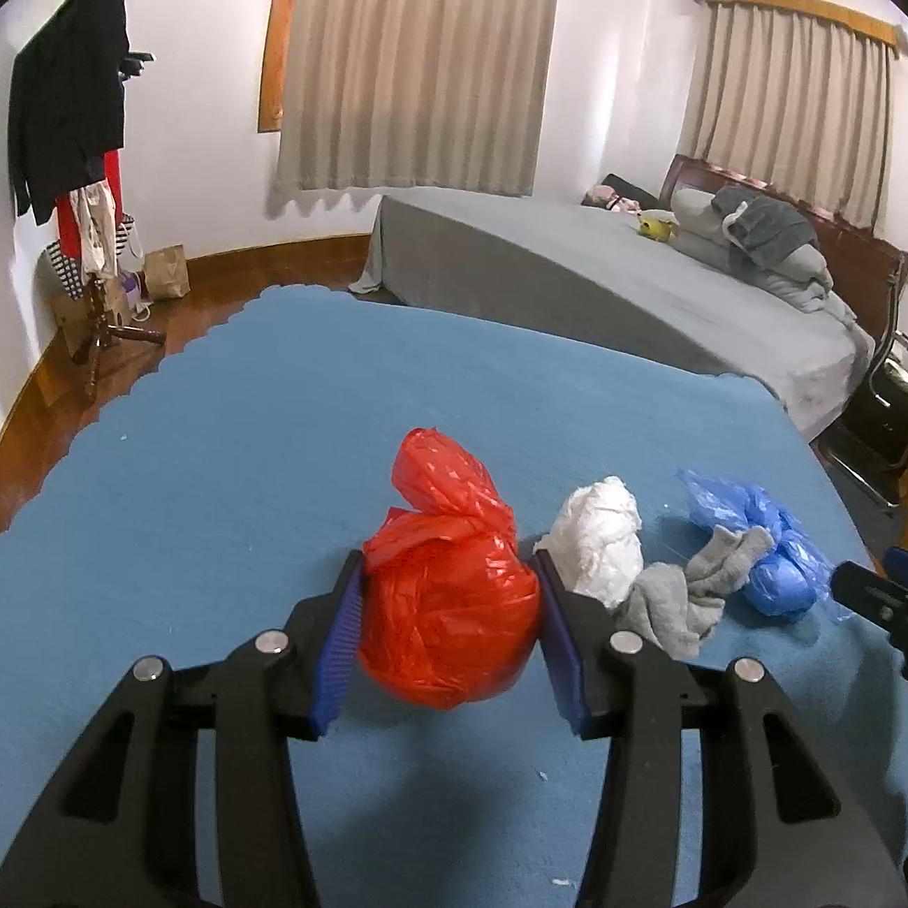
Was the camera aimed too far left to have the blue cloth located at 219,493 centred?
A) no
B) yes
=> A) no
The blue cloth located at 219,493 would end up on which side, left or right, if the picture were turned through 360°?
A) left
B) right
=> A) left
